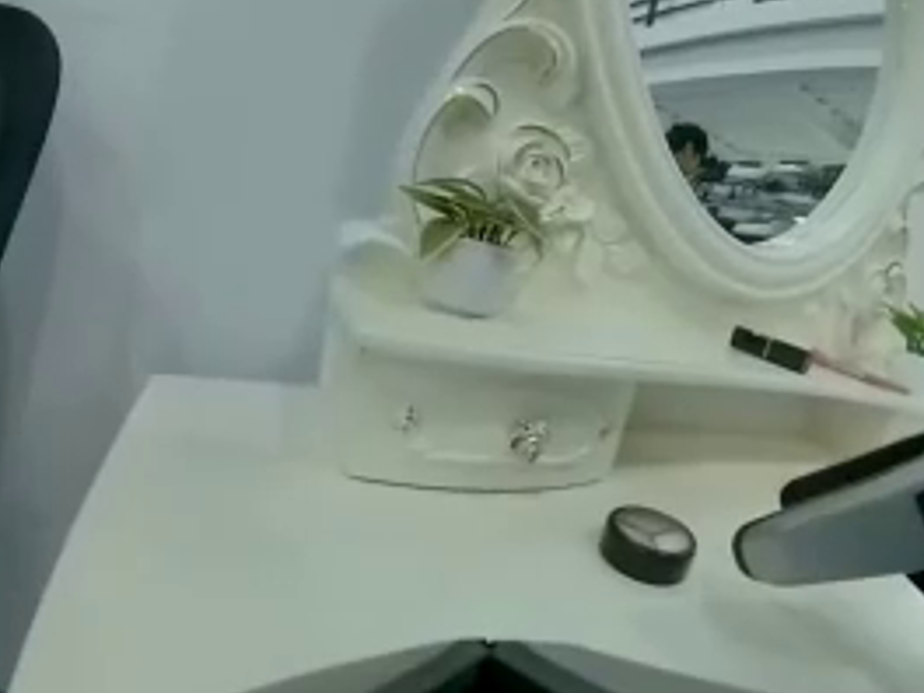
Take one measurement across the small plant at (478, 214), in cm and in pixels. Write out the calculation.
Physical size ~ 6.5 cm
Endpoints: (420, 219), (535, 211)
Apparent size = sqrt((535 - 420)**2 + (219 - 211)**2) = 115 px
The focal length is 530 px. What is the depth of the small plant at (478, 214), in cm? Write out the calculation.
Distance = focal length * physical size / apparent size = 530 * 6.5 / 115 = 30.0 cm
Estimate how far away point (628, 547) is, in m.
0.250
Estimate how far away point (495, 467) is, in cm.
29.1
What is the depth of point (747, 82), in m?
3.500
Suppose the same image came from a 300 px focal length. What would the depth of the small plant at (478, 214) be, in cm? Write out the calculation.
Distance = focal length * physical size / apparent size = 300 * 6.5 / 115 = 17.0 cm
